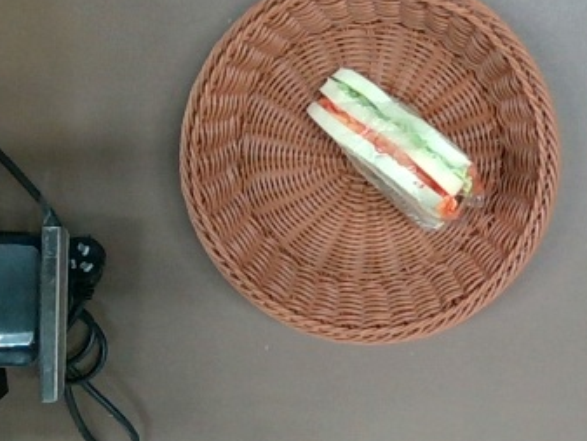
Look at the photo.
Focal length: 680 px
Which is more close to camera, the surface at column 223, row 267 or the surface at column 462, row 9? Answer: The surface at column 462, row 9.
What's the depth of the surface at column 474, row 278 in this frame (centimeters)? Answer: 54 centimetres.
The surface at column 28, row 415 vs the surface at column 450, row 241: is the first one farther from the camera? Answer: Yes.
The surface at column 223, row 267 to the surface at column 462, row 9, how far (centimeters)? Answer: 27 centimetres.
Compute the depth of the surface at column 187, row 169 in camera coordinates. [centimeters] Answer: 54 centimetres.
Compute the depth of the surface at column 230, row 103 in camera coordinates. [centimeters] Answer: 54 centimetres.
Can you measure the surface at column 187, row 169 to the surface at column 450, row 241 (centimeters)? Answer: 22 centimetres.
